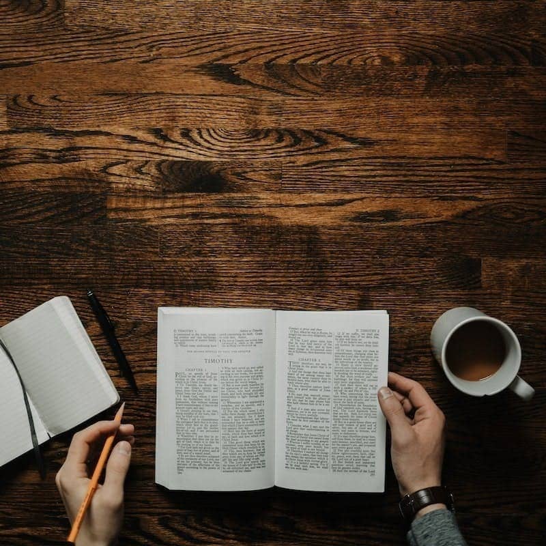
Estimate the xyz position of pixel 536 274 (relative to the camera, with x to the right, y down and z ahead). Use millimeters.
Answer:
(463, 2, 869)

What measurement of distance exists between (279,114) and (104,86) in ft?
1.03

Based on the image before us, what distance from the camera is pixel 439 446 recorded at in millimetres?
776

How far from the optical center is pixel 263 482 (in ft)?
2.72

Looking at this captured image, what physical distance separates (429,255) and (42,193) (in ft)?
2.26

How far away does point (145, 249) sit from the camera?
0.87 m

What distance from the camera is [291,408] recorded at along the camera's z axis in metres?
0.84

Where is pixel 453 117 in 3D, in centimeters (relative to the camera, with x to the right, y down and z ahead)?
(32, -28, 88)

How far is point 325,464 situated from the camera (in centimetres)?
83

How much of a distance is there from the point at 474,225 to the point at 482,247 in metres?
0.04

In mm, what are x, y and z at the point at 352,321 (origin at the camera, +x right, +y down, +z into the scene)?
(135, 81, 836)

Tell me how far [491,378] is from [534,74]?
21.4 inches

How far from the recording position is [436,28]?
0.88m

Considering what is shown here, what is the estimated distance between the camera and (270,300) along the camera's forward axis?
33.8 inches

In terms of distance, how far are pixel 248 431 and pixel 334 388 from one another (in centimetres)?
16

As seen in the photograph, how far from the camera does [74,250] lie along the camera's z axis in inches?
34.1

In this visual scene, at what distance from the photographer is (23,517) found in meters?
0.84

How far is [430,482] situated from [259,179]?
564 millimetres
